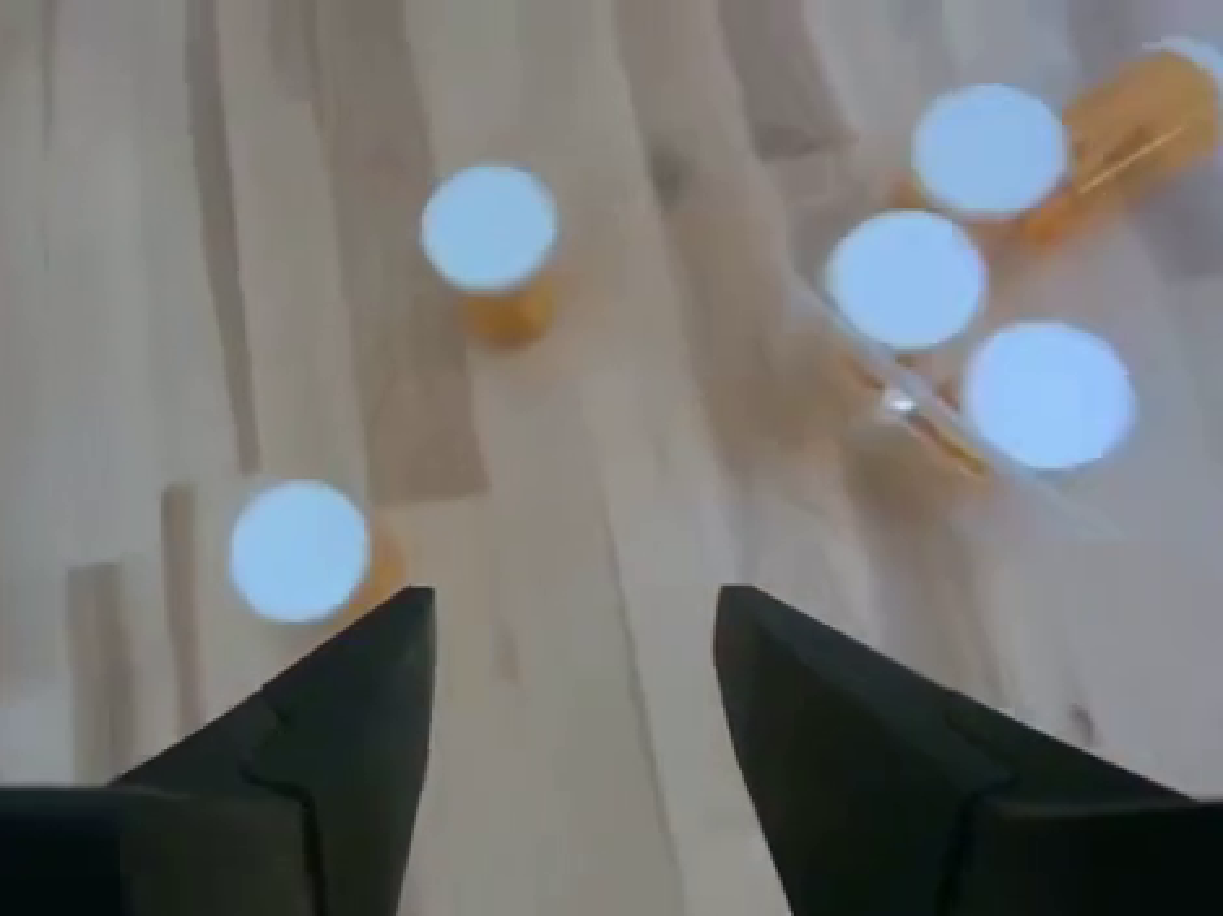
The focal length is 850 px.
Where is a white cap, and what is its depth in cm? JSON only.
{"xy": [1047, 378], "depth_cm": 24.6}
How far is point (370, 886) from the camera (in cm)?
7.5
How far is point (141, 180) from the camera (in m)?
0.382
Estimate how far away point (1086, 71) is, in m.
0.338
